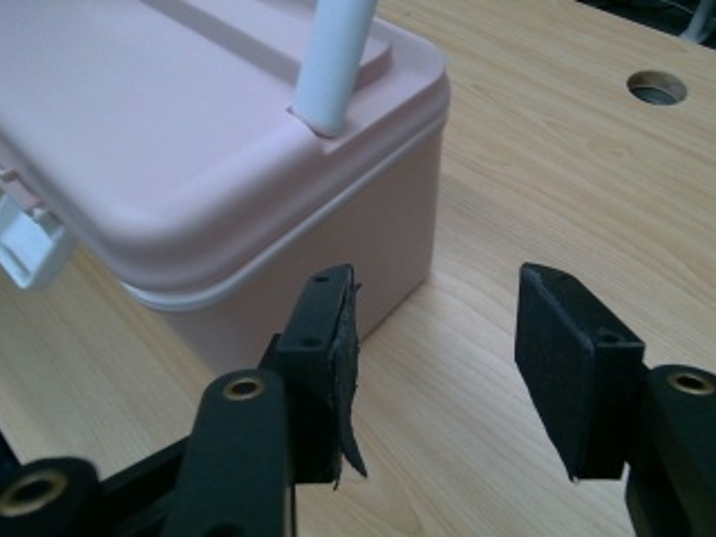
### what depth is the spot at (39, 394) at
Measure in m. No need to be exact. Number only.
0.30

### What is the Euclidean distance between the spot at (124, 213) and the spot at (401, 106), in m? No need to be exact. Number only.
0.10

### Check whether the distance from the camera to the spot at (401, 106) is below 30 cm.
Yes.

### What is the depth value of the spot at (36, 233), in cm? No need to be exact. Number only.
22

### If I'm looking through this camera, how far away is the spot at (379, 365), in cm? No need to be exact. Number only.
28

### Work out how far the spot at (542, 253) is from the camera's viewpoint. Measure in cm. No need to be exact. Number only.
31

